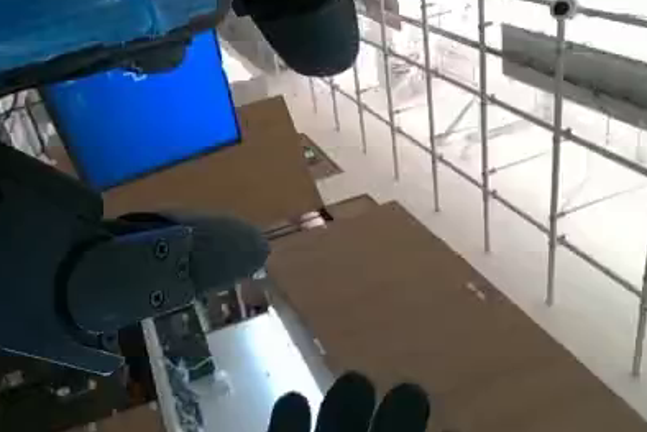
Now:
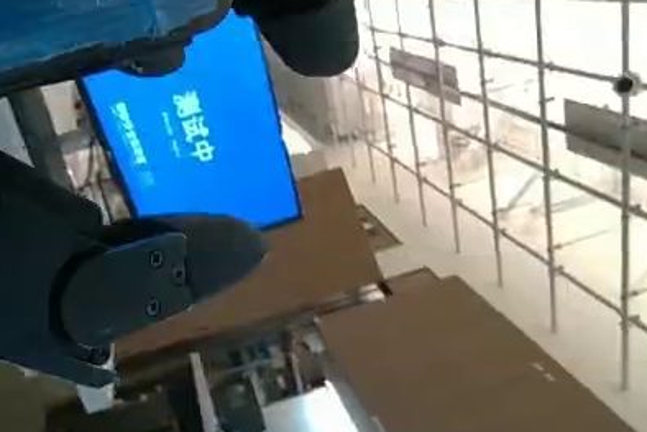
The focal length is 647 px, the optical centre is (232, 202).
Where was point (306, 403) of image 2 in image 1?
[249, 329]
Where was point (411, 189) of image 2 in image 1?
[351, 117]
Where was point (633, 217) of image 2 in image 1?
[563, 141]
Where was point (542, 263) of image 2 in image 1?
[477, 187]
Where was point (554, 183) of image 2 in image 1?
[490, 108]
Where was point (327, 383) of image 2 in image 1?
[270, 309]
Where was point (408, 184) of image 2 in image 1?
[348, 112]
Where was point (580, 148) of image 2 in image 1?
[515, 73]
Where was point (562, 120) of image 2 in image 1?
[499, 45]
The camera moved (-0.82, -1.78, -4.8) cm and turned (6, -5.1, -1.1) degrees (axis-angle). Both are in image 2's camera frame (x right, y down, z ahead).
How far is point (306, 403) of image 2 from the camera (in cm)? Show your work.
Match in image 1: (249, 329)
Lens distortion: small
With the camera's turn undone = (249, 329) rotated by (-6, 5.1, 1.1) degrees = (305, 403)
Parallax in x = 305 - 306 = -1 px, too small to triangulate
Depth ≈ 331.2 cm
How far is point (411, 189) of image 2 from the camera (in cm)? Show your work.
Match in image 1: (351, 117)
Lens distortion: small
With the camera's turn undone = (351, 117) rotated by (-6, 5.1, 1.1) degrees = (411, 187)
Parallax in y = 187 - 189 = -2 px, too small to triangulate
Depth ≈ 507.1 cm
